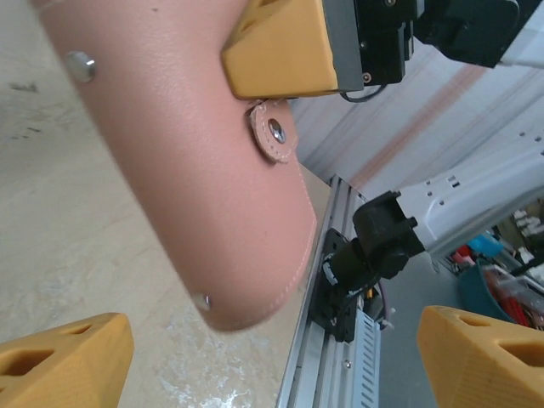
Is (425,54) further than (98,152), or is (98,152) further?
(425,54)

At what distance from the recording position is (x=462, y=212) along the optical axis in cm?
38.3

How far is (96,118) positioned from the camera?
82mm

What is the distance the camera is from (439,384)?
0.083m

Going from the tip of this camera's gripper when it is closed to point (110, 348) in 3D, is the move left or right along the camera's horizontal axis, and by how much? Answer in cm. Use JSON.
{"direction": "left", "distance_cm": 4.1}

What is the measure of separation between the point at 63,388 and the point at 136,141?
0.056 meters

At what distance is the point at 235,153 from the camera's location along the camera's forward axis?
0.324 ft

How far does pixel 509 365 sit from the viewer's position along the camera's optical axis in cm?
6.1

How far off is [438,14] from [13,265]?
361 mm

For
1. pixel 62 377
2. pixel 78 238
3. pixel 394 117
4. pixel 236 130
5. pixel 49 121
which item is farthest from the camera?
pixel 394 117

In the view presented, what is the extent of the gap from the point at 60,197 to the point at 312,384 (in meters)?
0.328

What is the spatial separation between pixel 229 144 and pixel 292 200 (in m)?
0.041

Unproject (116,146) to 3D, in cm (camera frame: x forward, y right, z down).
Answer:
(8.4, -3.9, -1.4)

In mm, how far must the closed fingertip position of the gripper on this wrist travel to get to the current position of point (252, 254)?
21

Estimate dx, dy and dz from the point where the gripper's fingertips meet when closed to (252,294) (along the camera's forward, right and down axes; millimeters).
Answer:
(12, -6, -5)

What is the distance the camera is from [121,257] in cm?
32.6

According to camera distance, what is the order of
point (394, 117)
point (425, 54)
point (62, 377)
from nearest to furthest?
point (62, 377) → point (425, 54) → point (394, 117)

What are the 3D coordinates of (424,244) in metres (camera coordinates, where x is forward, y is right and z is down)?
(0.402, 0.190, 0.052)

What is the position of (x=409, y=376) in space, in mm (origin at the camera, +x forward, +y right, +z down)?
(455, 195, 243)

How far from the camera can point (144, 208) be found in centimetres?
9.4

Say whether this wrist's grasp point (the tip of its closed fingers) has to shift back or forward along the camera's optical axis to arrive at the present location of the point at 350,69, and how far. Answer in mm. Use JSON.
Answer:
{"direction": "forward", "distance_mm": 32}

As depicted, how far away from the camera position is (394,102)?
657 millimetres

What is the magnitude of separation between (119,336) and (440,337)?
83mm

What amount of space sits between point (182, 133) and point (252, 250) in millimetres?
41

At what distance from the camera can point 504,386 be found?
61 millimetres

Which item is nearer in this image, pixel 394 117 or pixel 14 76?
pixel 14 76

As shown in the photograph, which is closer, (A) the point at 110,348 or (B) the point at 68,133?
(A) the point at 110,348
